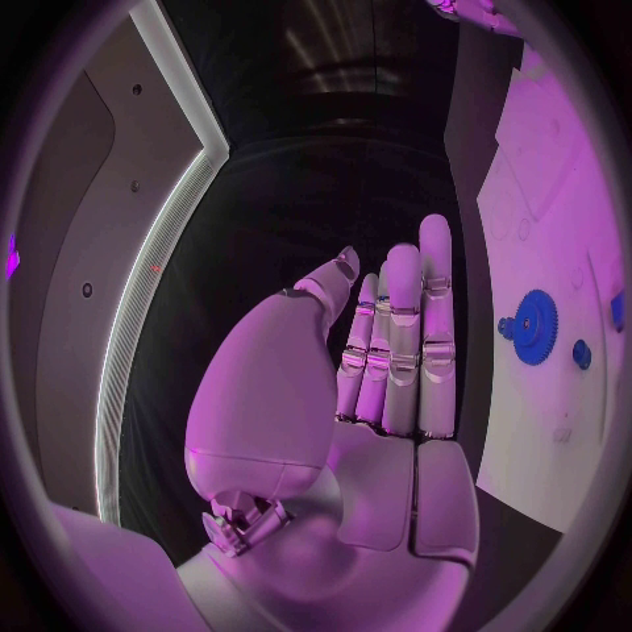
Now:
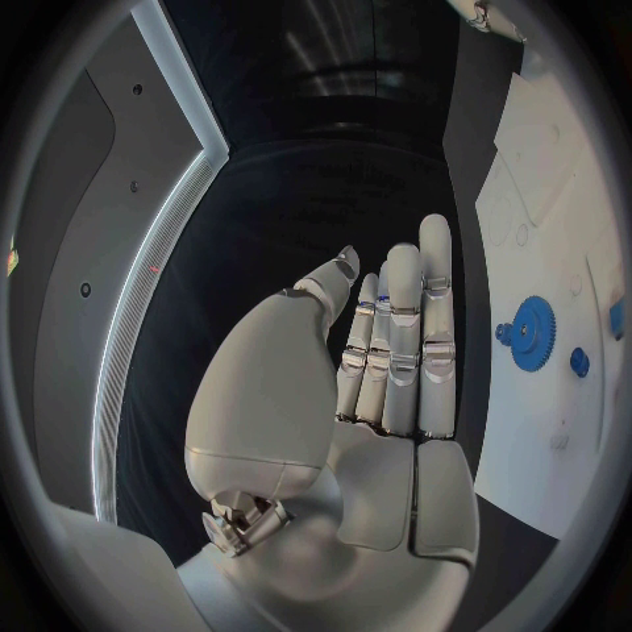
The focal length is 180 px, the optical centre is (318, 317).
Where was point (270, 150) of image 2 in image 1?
[270, 148]
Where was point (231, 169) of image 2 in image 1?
[231, 167]
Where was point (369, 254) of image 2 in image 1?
[369, 252]
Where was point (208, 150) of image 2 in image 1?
[208, 149]
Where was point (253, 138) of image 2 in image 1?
[253, 137]
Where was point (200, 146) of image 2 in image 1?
[200, 145]
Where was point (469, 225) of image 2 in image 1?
[470, 220]
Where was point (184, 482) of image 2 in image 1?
[186, 480]
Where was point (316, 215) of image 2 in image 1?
[317, 212]
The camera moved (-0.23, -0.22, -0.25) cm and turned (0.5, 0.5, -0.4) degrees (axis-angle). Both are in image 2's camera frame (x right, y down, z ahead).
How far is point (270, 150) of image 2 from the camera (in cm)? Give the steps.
Match in image 1: (270, 148)
Lens distortion: too large to triangulate
Depth ≈ 111.9 cm
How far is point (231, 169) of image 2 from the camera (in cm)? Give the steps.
Match in image 1: (231, 167)
Lens distortion: too large to triangulate
Depth ≈ 121.4 cm
